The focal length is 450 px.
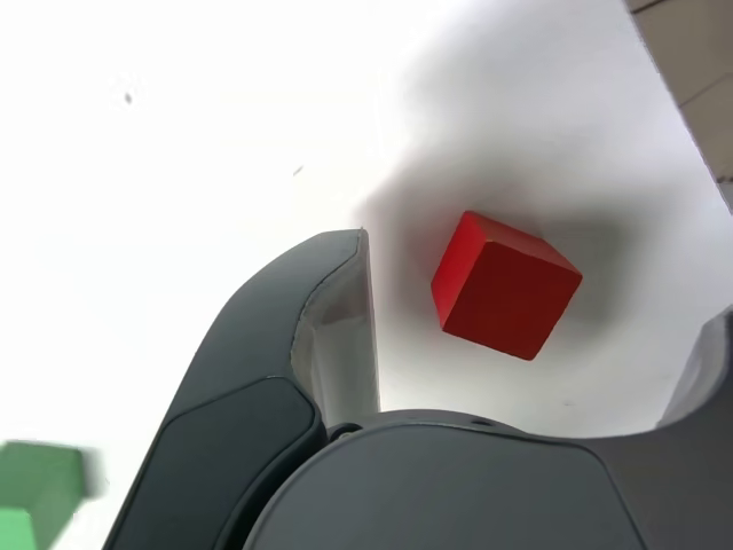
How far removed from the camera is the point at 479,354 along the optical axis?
0.22 meters

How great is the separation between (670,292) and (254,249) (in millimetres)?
191

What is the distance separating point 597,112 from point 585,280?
0.238ft

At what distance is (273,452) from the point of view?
64 millimetres

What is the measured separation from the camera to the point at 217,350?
82 millimetres

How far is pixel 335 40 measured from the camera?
16.5 cm

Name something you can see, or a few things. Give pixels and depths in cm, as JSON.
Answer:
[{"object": "red cube", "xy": [504, 287], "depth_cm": 16.2}]

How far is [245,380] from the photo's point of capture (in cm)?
7.5

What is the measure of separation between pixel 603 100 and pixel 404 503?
0.18m

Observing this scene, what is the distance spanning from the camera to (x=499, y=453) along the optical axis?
0.06 m

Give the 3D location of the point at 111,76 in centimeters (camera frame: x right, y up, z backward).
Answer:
(-9.7, 7.7, -17.1)

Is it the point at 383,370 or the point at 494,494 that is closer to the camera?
the point at 494,494

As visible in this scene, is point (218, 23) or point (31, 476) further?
point (31, 476)

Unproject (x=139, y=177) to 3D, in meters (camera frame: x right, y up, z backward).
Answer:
(-0.094, 0.041, -0.187)

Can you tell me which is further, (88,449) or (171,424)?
(88,449)

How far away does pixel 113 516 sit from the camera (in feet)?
0.88

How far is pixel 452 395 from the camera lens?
0.23 metres

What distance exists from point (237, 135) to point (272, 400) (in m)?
0.14
